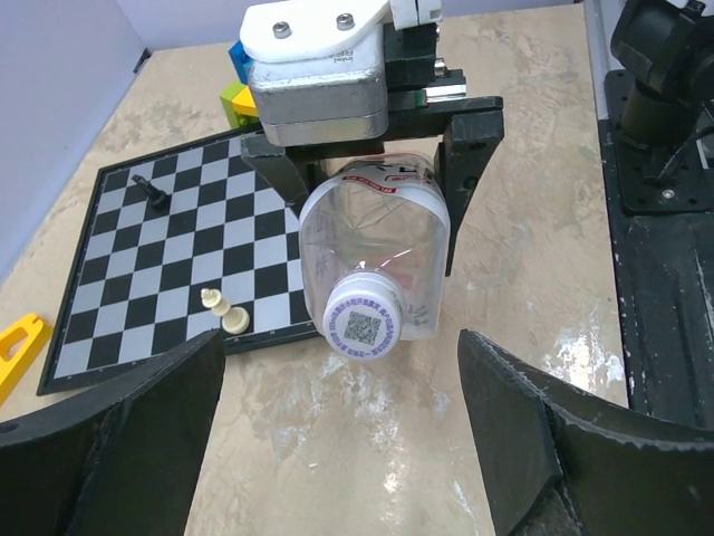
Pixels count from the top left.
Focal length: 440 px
To tow the pawn toward the nearer side edge of the picture, do you pull it right?
=> no
Reading across the image the way English is read, which one comes later, the pawn or the bottle at x=375, y=223?
=> the bottle
Stretching a string straight from the camera to each, which of the pawn or the white cap at x=365, y=304 needs less string?
=> the white cap
Which way should the camera turn, left or right, for the chessboard at x=224, y=235 to leave the frame before whatever is at the centre of the current view does?
=> right
